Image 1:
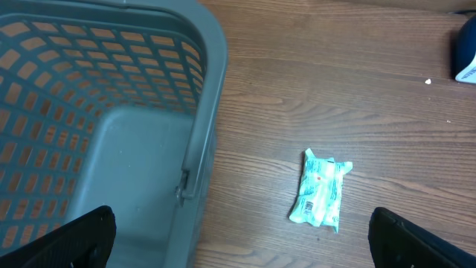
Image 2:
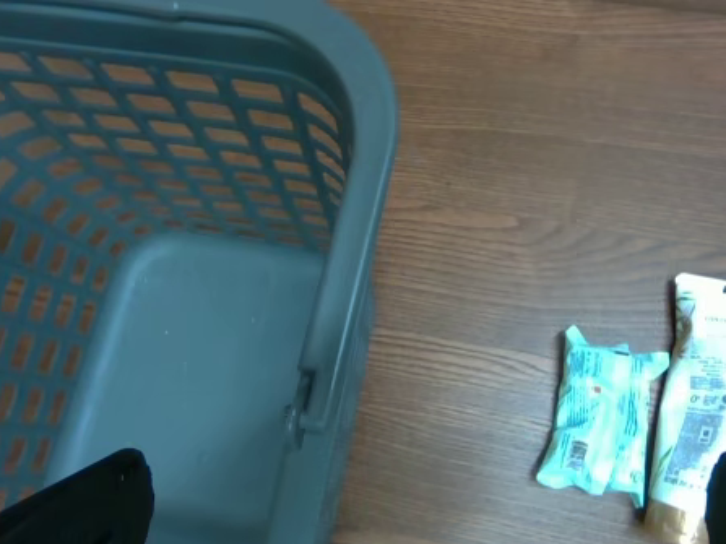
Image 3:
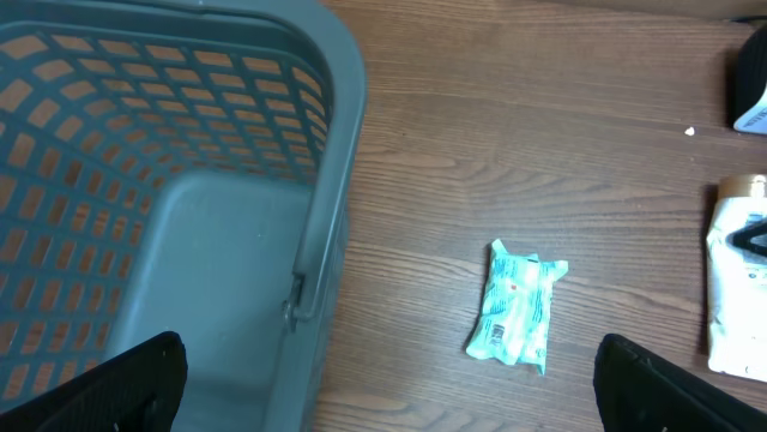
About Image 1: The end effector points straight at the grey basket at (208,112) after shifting 23 millimetres to the left and 6 millimetres up.
